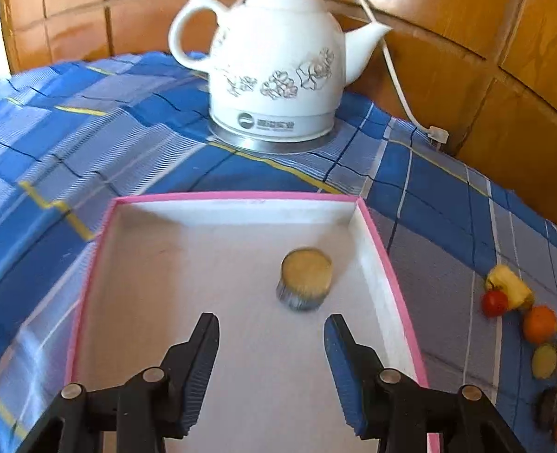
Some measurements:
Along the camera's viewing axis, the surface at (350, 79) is 10.6 inches out.
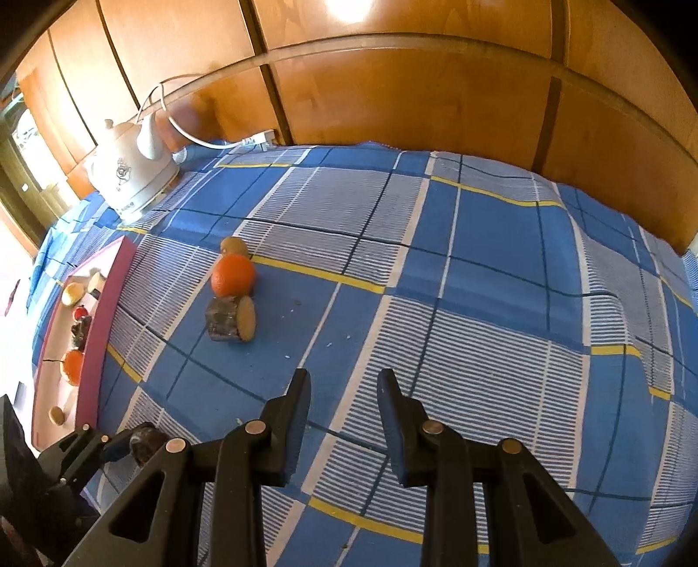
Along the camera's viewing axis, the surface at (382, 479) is 5.2 inches out.
